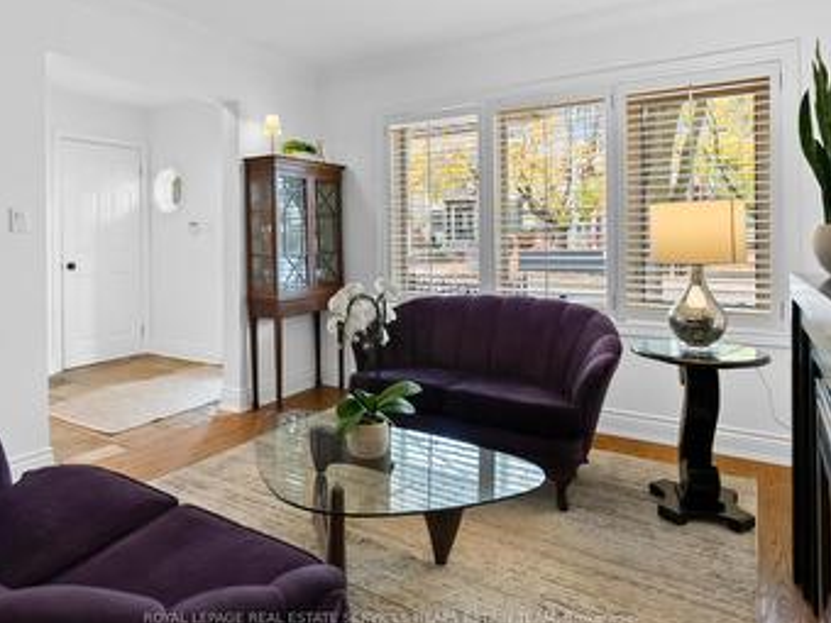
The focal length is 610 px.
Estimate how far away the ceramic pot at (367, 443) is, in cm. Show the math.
Edge pixels: (345, 439), (390, 439)
Real size ≈ 15.7 cm
Size in pixels = 390 − 345 = 45 px
Distance from the camera = focal length × real size ÷ size in pixels = 610 × 15.7 ÷ 45 = 212.8 cm
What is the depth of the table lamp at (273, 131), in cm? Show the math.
Edge pixels: (270, 113), (275, 153)
Real size ≈ 27.7 cm
Size in pixels = √((275 − 270)² + (153 − 113)²) = 40 px
Distance from the camera = focal length × real size ÷ size in pixels = 610 × 27.7 ÷ 40 = 422.4 cm
